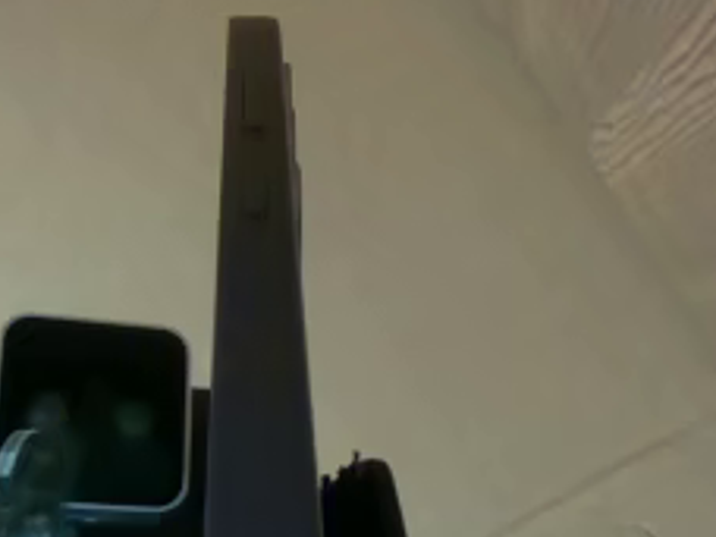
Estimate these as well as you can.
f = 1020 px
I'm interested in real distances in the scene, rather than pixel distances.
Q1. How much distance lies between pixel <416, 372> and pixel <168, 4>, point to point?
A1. Just about 36.6 centimeters.

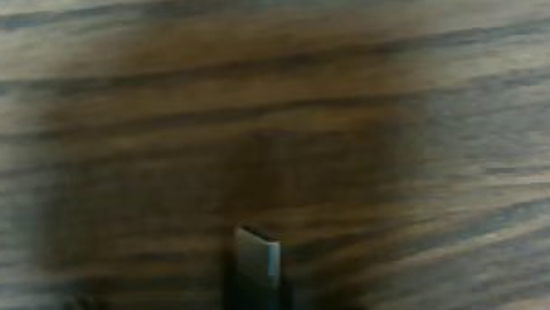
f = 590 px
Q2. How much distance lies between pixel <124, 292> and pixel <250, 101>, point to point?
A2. Just about 3.8 centimeters.

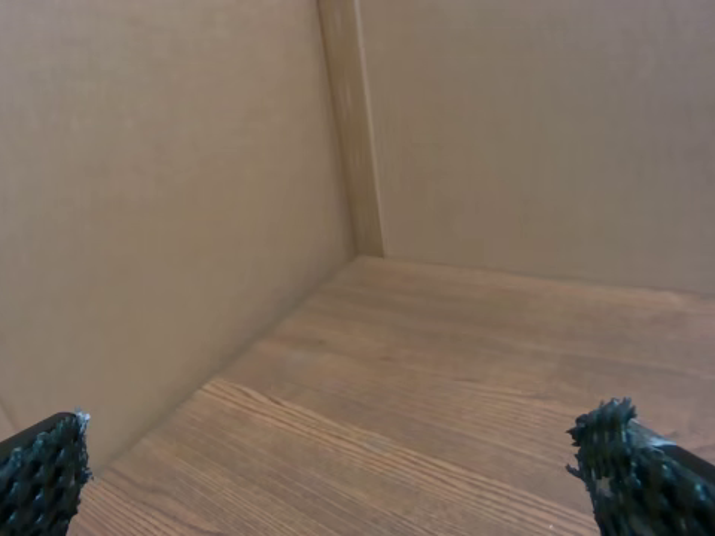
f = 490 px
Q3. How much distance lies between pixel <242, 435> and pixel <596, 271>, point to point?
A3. Just about 52.6 centimeters.

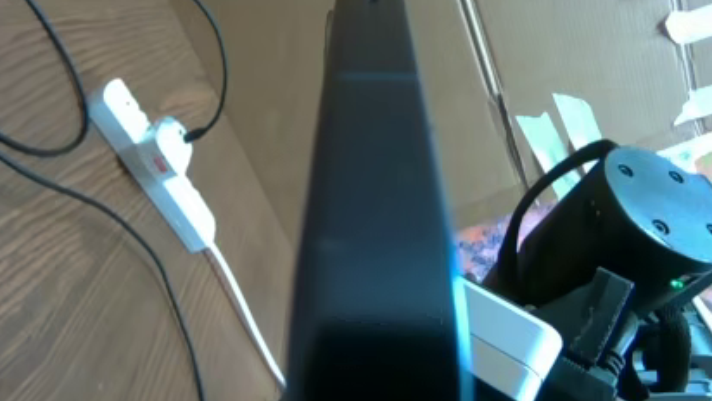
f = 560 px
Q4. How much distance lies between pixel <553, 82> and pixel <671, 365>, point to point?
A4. Just about 76.2 centimeters.

